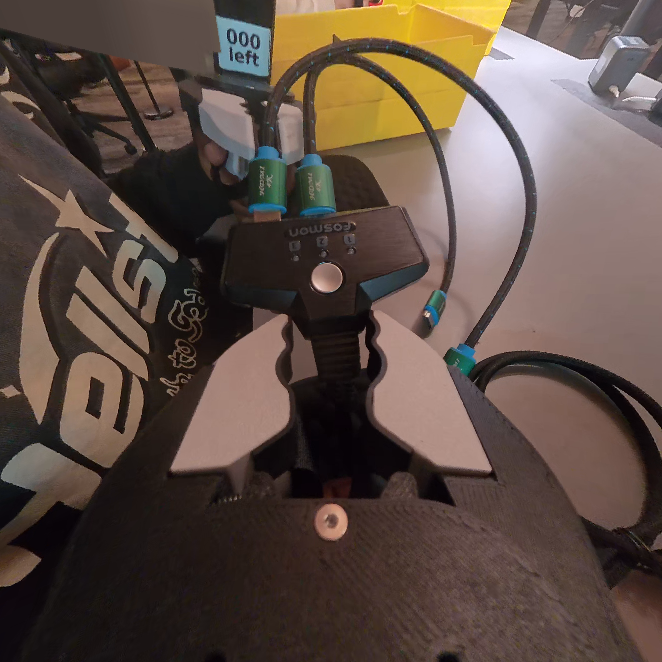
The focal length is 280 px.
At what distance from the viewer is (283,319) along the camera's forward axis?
0.12m

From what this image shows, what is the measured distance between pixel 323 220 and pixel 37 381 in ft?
0.56

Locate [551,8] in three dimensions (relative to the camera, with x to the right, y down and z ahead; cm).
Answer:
(188.3, -274.7, 236.8)

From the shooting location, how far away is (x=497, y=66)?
599mm

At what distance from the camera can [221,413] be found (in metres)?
0.07

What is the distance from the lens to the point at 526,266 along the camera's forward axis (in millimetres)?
267

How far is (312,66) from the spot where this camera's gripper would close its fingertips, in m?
0.15

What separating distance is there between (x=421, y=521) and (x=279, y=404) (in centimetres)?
4.3

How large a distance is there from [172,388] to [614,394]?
1.067ft

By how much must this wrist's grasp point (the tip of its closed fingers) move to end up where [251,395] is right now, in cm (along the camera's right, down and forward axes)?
(-2.3, 2.7, -6.4)

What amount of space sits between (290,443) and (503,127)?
0.24 metres

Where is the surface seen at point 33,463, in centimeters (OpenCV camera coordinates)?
(-15.0, 6.7, 14.0)

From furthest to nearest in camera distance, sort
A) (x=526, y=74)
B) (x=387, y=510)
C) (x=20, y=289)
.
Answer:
(x=526, y=74), (x=20, y=289), (x=387, y=510)

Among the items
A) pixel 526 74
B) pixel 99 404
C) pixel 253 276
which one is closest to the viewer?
pixel 253 276

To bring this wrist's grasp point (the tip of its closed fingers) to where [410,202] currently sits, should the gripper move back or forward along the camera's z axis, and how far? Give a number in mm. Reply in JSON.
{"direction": "forward", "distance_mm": 182}

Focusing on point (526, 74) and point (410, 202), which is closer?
point (410, 202)

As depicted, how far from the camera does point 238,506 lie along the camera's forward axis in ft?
0.17

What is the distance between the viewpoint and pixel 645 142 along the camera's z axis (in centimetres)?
39.8

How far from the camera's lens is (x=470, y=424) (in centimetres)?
7.3

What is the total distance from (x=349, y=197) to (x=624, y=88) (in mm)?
599

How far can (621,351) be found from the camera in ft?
0.70

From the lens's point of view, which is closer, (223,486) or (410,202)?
(223,486)

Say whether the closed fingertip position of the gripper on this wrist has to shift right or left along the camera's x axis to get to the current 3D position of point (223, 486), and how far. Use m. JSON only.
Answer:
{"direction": "left", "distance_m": 0.024}

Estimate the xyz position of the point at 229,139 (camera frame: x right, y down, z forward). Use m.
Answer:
(-0.054, -0.102, 0.149)

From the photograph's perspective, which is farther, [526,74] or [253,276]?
[526,74]

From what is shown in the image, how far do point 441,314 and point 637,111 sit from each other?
58.2cm

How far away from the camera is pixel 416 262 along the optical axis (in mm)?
131
